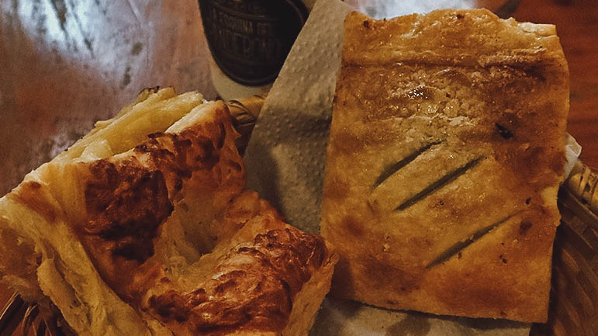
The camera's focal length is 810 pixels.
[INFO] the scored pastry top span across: 89 mm
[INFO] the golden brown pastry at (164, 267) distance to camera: 282 mm
